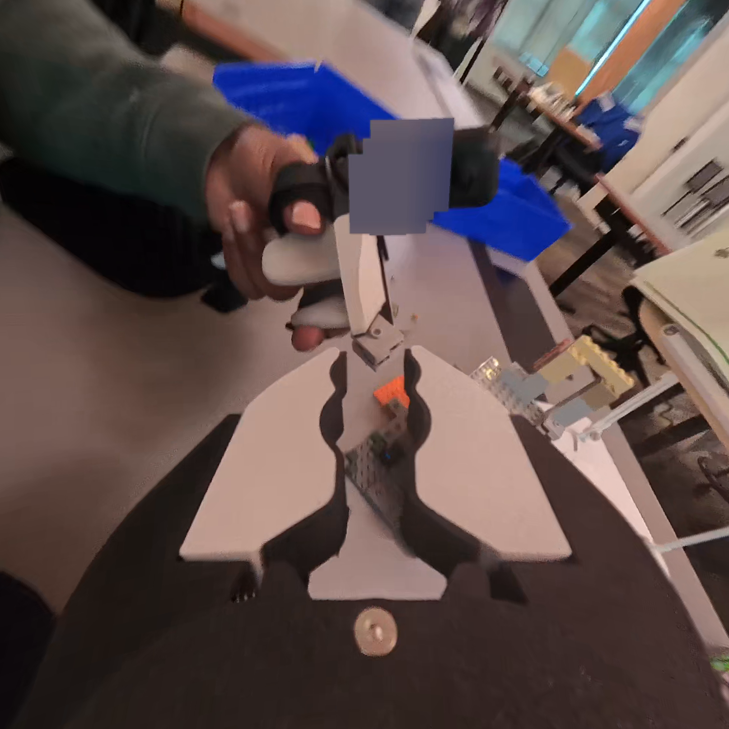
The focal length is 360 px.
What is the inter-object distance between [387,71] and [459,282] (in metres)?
0.789

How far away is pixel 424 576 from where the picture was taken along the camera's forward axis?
0.897 feet

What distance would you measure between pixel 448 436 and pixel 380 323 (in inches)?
3.09

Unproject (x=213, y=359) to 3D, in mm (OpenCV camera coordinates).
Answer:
(-125, -3, 308)

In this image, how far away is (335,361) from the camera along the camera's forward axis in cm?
11.7

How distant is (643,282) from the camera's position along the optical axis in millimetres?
386

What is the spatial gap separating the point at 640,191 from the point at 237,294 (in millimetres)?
5736

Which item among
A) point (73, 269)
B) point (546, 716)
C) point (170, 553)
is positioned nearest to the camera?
point (546, 716)

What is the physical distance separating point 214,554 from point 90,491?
0.212 metres

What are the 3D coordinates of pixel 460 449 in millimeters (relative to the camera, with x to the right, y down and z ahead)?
(22, 20, 82)

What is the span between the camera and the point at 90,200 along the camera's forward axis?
0.330 meters

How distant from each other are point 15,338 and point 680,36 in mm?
7106

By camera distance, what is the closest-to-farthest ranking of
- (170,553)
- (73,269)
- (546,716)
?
(546,716)
(170,553)
(73,269)

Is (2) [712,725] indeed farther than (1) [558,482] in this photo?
No

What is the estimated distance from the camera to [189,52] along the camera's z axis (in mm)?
641

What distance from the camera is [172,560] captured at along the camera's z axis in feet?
0.202

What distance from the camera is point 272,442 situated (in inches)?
3.37

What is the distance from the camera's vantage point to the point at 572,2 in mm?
4702

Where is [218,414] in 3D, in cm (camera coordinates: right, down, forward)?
(-11.1, 3.9, 28.1)

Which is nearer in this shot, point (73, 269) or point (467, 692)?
point (467, 692)

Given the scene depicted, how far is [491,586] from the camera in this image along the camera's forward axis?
63 mm

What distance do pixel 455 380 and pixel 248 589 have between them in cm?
7.3
